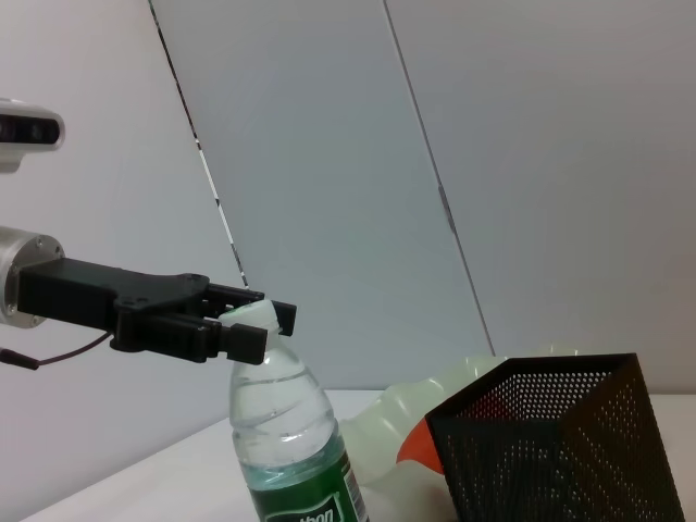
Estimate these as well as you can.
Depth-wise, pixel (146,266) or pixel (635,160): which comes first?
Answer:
pixel (635,160)
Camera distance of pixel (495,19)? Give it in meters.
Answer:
0.54 metres
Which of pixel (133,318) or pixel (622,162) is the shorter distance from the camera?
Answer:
pixel (133,318)
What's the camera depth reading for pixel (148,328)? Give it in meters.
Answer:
0.35 metres
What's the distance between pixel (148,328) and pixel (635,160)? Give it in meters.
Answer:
0.37 metres
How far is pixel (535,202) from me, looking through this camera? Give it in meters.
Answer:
0.57 metres
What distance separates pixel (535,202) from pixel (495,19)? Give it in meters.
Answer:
0.16 metres
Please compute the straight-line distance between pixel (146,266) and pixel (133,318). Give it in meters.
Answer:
0.55 metres
